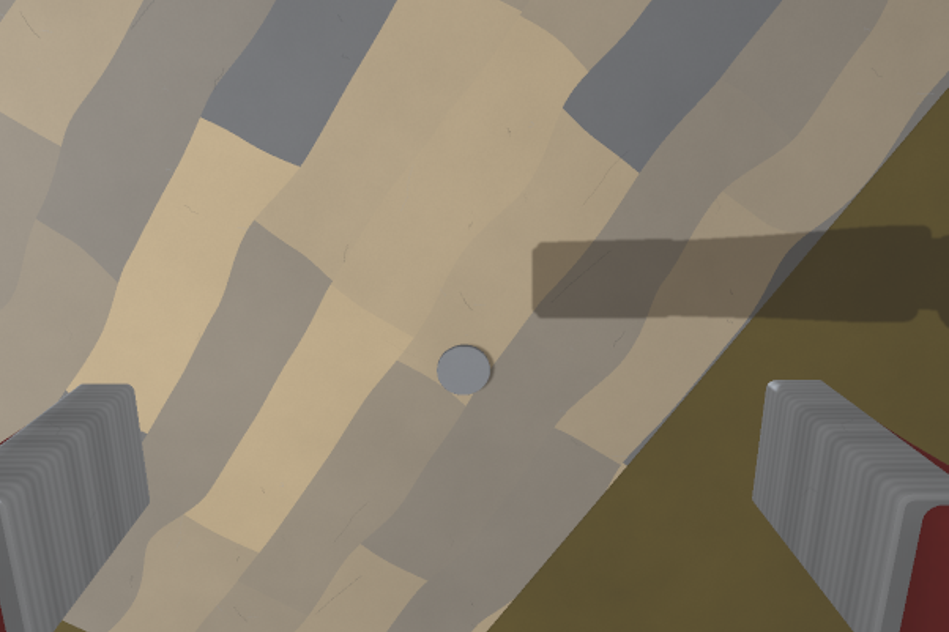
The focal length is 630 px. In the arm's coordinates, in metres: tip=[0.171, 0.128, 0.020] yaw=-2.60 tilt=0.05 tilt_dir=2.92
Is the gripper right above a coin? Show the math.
Coin: pixel (462, 369)
Spot straight below the gripper: (437, 271)
Error right in the picture ≈ 0.008 m
Error up in the picture ≈ -0.035 m
Picture right, in the arm's axes = (cos(yaw), sin(yaw)) = (cos(-2.60), sin(-2.60)) = (-0.857, -0.516)
Picture up, in the arm's axes = (-sin(yaw), cos(yaw)) = (0.516, -0.857)
Move = error right × picture right + error up × picture up = 0.008 × (-0.857, -0.516) + (-0.035) × (0.516, -0.857) = (-0.025, 0.026) m
Goal = tip + move = (0.171, 0.128) + (-0.025, 0.026) = (0.146, 0.154) m
Distance to move = √((-0.025)² + 0.026²) = 0.036 m
Lined up (within 0.02 m)? 0.036 ≥ 0.02, so no
